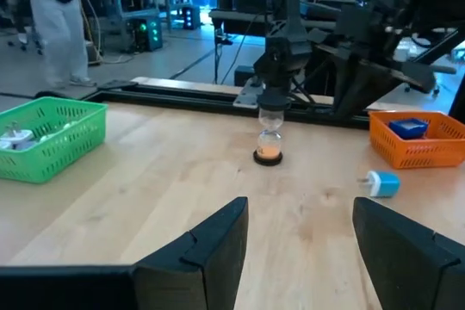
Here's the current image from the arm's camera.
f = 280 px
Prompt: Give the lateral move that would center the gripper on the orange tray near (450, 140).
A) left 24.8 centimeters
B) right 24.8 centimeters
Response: B

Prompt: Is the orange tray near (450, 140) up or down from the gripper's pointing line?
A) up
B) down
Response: B

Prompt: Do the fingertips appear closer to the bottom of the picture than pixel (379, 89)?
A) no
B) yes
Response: B

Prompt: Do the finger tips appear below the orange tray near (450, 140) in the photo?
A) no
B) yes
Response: B

